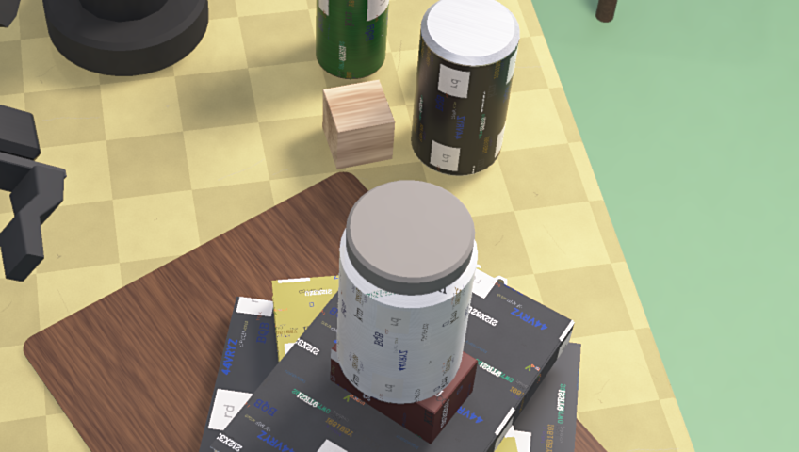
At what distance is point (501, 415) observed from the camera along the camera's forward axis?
86.7 cm

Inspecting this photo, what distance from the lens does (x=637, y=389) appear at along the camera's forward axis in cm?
94.9

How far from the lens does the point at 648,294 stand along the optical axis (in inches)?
75.92

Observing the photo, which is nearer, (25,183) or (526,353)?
(25,183)

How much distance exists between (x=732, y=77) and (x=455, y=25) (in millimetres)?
1293

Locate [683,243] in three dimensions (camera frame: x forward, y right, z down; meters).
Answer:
(1.983, 0.384, 0.024)

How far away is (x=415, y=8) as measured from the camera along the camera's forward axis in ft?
3.779

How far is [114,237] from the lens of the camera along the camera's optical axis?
1002 millimetres

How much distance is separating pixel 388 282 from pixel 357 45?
0.371 m

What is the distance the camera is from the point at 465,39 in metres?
0.963

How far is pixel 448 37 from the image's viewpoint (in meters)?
0.963

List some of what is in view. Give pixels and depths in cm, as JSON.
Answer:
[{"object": "can", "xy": [463, 85], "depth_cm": 97.0}]

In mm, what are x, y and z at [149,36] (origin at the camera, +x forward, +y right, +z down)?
(1070, -182, -138)

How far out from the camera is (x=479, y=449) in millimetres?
852

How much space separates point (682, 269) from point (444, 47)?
107.2cm

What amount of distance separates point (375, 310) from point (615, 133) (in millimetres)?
1393

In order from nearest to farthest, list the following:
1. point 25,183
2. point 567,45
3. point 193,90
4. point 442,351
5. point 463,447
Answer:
1. point 25,183
2. point 442,351
3. point 463,447
4. point 193,90
5. point 567,45

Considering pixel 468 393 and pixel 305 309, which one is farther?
pixel 305 309
